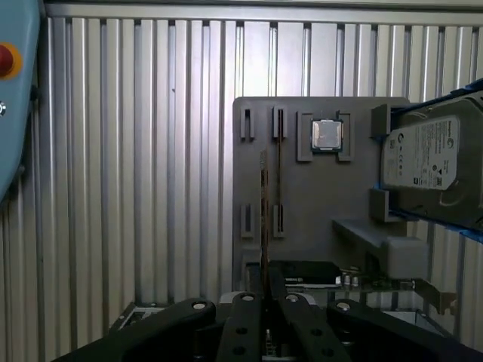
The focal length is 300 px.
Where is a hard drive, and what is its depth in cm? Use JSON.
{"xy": [426, 154], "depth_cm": 26.1}
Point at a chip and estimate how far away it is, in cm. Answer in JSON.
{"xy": [326, 136], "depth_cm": 33.1}
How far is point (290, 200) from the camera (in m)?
0.347
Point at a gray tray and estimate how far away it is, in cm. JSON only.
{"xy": [317, 204], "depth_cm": 34.8}
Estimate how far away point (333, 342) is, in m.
0.079
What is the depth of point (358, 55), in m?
0.344
